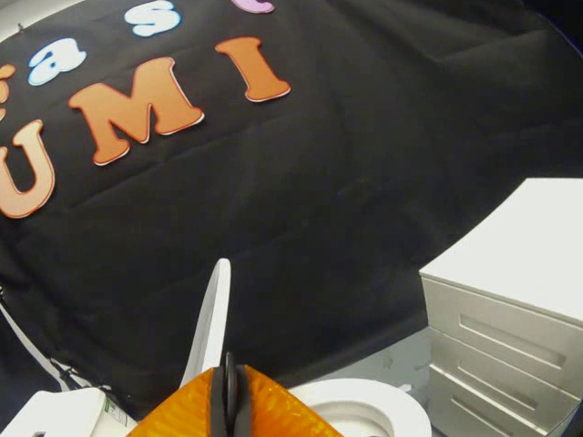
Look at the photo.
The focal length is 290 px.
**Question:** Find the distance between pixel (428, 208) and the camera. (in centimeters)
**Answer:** Close to 123.1 centimeters.

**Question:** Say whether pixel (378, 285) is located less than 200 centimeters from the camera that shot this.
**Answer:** Yes.

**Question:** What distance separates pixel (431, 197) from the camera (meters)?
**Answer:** Depth: 1.229 meters.

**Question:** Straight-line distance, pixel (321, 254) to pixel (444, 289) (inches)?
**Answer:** Looks like 26.0 inches.

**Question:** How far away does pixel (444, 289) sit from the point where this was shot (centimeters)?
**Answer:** Maybe 46.4 centimeters.

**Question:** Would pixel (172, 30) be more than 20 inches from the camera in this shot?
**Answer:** Yes.

